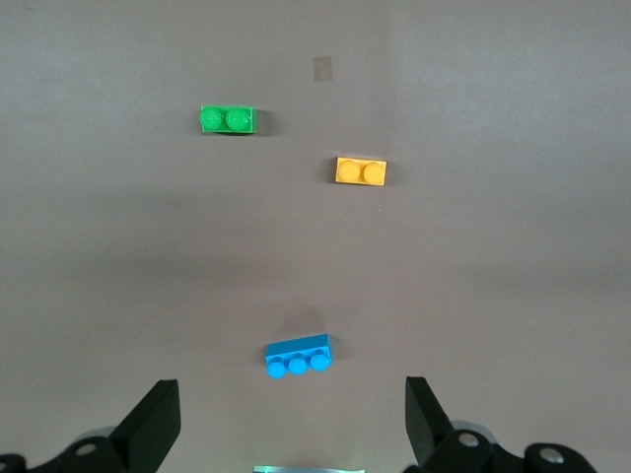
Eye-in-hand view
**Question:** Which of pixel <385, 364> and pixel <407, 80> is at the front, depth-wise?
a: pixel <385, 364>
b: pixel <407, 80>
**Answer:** b: pixel <407, 80>

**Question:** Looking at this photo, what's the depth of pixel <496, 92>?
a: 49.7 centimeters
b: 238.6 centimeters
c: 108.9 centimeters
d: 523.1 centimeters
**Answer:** a: 49.7 centimeters

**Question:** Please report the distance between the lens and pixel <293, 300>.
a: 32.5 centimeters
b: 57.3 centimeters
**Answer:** b: 57.3 centimeters

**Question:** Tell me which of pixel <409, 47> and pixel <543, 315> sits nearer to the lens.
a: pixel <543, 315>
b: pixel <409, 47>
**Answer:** b: pixel <409, 47>

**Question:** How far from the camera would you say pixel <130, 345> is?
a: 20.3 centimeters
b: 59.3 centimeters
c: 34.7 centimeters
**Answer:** b: 59.3 centimeters

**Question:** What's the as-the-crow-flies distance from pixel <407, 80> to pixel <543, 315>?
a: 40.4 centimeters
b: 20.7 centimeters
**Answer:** a: 40.4 centimeters

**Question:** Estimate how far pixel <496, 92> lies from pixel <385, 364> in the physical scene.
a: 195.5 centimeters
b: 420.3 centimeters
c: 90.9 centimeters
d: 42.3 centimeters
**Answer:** d: 42.3 centimeters

